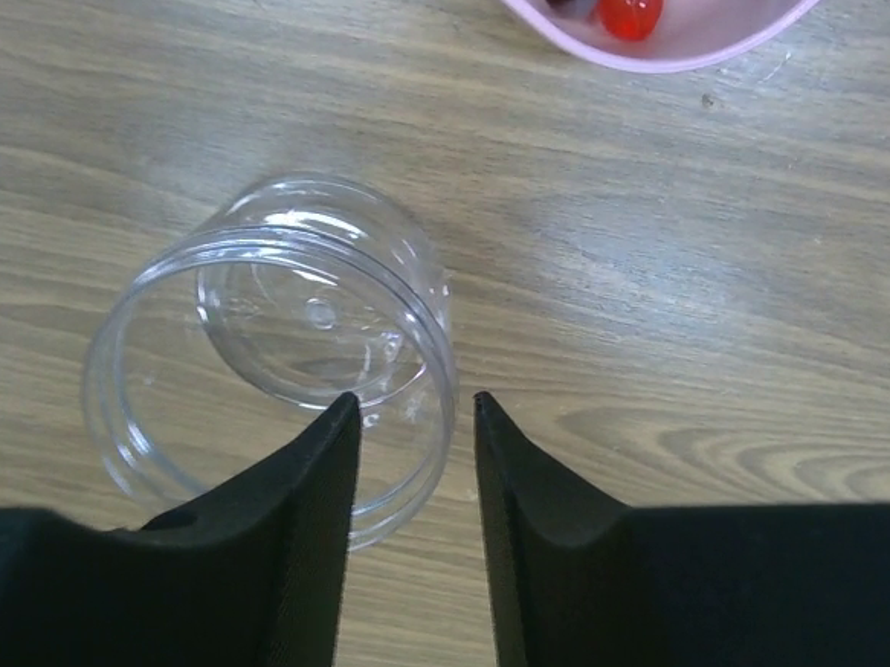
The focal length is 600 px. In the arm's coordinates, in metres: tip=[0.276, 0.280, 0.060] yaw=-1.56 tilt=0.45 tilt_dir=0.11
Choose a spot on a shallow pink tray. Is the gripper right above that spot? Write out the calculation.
Shallow pink tray: at (715, 19)
Spot straight below the gripper: (424, 345)
Gap right in the picture ≈ 0.067 m
Gap up in the picture ≈ 0.086 m
Picture right, in the arm's axes = (cos(yaw), sin(yaw)) = (cos(-1.56), sin(-1.56)) = (0.011, -1.000)
Picture up, in the arm's axes = (-sin(yaw), cos(yaw)) = (1.000, 0.011)
Move = gap right × picture right + gap up × picture up = 0.067 × (0.011, -1.000) + 0.086 × (1.000, 0.011) = (0.087, -0.066) m
Target = tip + move = (0.276, 0.280) + (0.087, -0.066) = (0.363, 0.214) m
Distance to move = √(0.087² + (-0.066)²) = 0.109 m
Lined up (within 0.02 m)? 0.109 ≥ 0.02, so no
